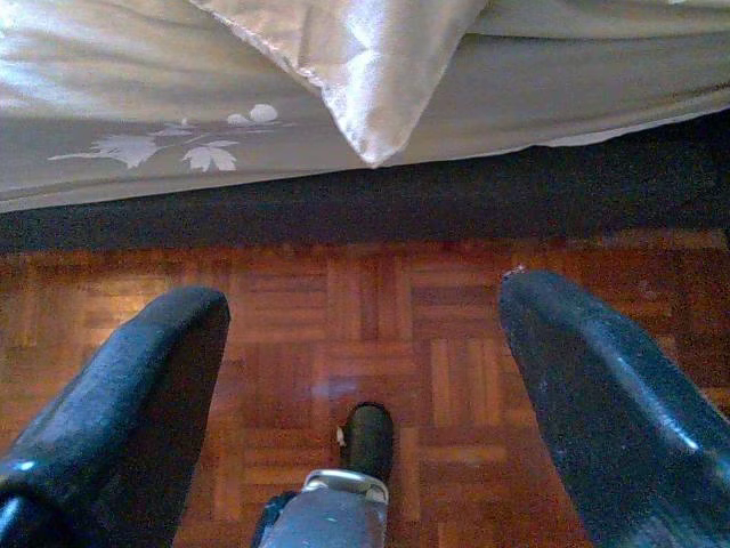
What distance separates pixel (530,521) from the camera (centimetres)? Roughly 65.3cm from the viewpoint.
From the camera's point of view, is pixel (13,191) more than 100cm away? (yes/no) no
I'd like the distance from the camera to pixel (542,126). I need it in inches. I'd estimate 15.9in.
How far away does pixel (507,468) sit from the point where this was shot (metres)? Somewhere near 0.664m.
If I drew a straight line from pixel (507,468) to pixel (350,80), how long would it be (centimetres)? They're about 62.4cm apart.
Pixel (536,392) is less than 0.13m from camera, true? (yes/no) yes
